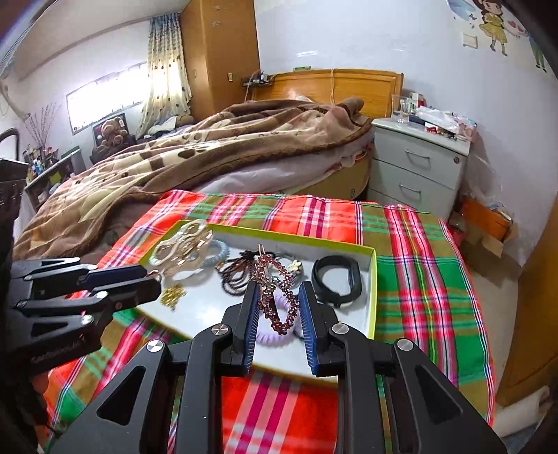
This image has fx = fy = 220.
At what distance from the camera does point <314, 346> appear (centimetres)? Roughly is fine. The depth is 7 centimetres.
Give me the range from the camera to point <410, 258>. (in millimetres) Its depth is about 244 millimetres.
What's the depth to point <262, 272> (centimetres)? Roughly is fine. 14 centimetres or so.
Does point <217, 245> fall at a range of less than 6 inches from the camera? Nope.
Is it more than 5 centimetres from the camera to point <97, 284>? Yep.
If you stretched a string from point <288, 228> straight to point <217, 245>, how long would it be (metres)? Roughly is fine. My estimate is 0.10 metres.
